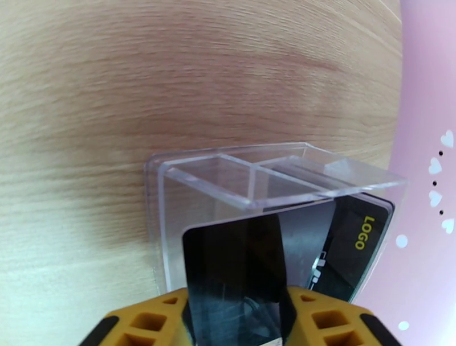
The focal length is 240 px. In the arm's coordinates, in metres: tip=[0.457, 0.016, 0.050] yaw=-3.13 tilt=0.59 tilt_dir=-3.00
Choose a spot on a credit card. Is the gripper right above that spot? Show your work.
Credit card: at (233, 267)
Going straight down, the gripper lands at: (242, 297)
Offset right in the picture ≈ -0.007 m
Offset up in the picture ≈ 0.025 m
Picture right, in the arm's axes = (cos(yaw), sin(yaw)) = (cos(-3.13), sin(-3.13)) = (-1.000, -0.012)
Picture up, in the arm's axes = (-sin(yaw), cos(yaw)) = (0.012, -1.000)
Move = offset right × picture right + offset up × picture up = -0.007 × (-1.000, -0.012) + 0.025 × (0.012, -1.000) = (0.007, -0.025) m
Goal = tip + move = (0.457, 0.016) + (0.007, -0.025) = (0.464, -0.009) m
Length of the move = √(0.007² + (-0.025)²) = 0.026 m
Lined up (within 0.02 m)? 0.026 ≥ 0.02, so no
